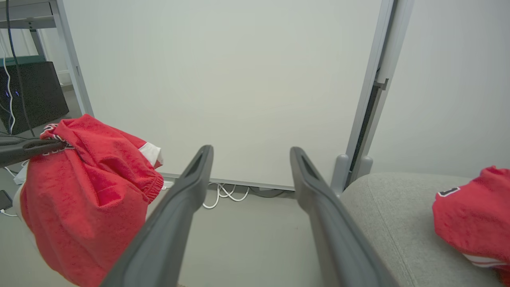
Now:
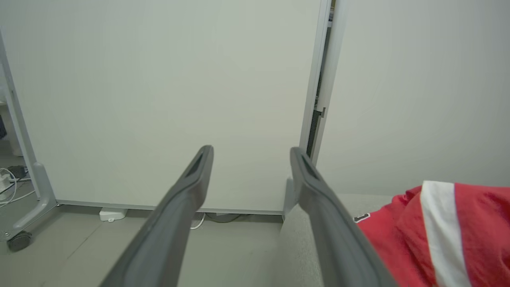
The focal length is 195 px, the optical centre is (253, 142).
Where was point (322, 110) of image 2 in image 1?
[384, 81]
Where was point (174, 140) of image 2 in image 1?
[224, 113]
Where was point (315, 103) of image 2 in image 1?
[376, 75]
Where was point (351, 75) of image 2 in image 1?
[422, 41]
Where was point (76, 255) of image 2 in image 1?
hidden
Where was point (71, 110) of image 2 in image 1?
[130, 83]
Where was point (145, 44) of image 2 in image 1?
[199, 14]
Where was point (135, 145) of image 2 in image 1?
[187, 118]
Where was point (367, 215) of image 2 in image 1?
[456, 189]
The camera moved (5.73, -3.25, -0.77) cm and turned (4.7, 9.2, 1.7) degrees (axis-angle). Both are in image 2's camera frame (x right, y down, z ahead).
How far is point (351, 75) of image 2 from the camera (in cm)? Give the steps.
Same point in image 1: (422, 41)
Lens distortion: too large to triangulate
Depth by eye ≈ 58.7 cm
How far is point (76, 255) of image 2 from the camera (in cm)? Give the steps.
Same point in image 1: hidden, so can't triangulate
Depth by eye ≈ 61.5 cm
